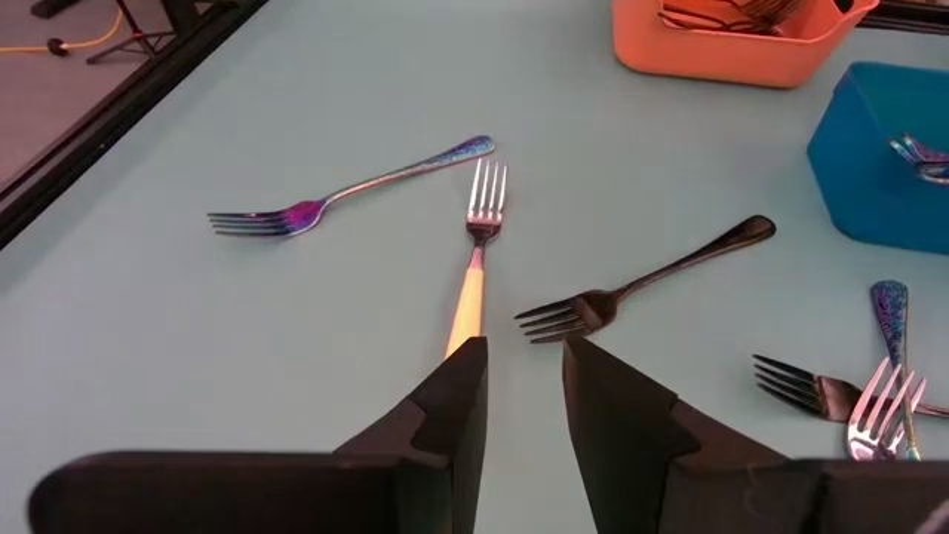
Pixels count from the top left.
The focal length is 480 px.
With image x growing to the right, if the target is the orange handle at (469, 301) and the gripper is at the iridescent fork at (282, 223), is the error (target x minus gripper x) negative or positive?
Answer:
positive
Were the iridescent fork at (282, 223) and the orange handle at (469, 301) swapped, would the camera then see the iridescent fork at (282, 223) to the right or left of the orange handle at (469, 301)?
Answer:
right
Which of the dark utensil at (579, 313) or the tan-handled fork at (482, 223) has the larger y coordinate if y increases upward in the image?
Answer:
the tan-handled fork
